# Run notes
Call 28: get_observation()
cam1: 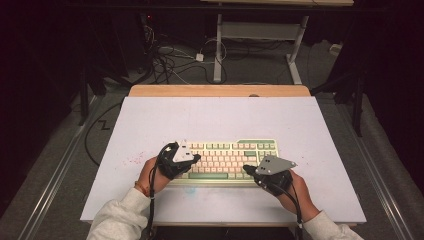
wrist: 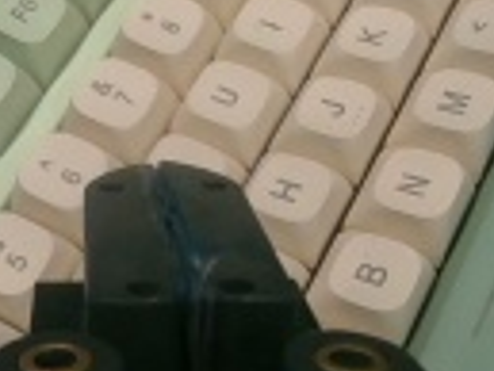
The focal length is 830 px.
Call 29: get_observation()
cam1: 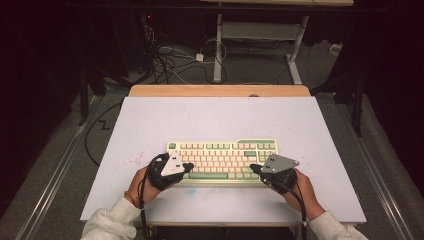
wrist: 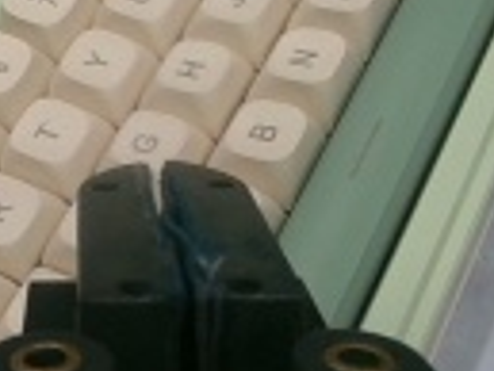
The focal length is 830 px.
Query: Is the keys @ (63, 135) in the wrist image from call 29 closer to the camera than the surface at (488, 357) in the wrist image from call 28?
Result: No.
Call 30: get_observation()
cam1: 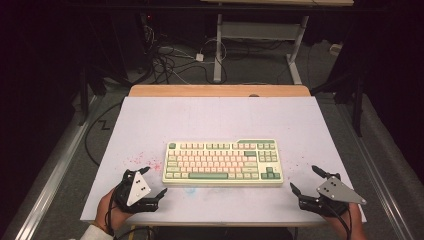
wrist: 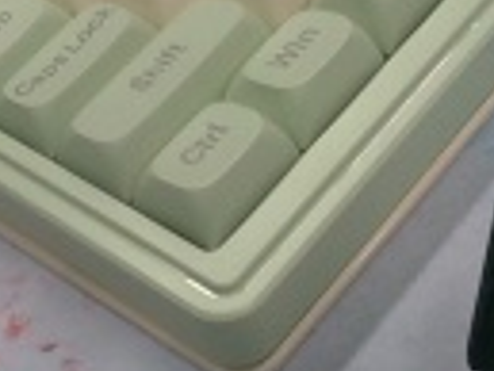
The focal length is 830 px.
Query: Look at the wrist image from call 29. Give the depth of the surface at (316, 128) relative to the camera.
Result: 158 millimeters.
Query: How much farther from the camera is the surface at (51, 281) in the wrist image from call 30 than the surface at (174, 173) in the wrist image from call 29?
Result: 48 millimeters.
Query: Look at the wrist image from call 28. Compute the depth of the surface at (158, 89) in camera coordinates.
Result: 160 millimeters.
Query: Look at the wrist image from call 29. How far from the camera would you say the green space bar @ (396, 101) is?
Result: 159 millimeters.
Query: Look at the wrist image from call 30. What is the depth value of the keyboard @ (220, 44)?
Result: 147 millimeters.
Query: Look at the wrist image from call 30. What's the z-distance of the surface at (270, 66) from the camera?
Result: 142 millimeters.
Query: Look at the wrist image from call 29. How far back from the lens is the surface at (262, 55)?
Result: 173 millimeters.
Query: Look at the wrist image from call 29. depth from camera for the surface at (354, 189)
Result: 148 millimeters.
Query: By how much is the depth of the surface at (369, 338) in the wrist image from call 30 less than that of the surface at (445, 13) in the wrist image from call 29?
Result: 32 millimeters.
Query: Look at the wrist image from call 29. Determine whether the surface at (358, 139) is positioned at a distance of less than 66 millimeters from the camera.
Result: No.
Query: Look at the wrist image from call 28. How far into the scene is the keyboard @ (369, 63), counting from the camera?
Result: 164 millimeters.
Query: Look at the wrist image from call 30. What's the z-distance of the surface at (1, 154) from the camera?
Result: 149 millimeters.
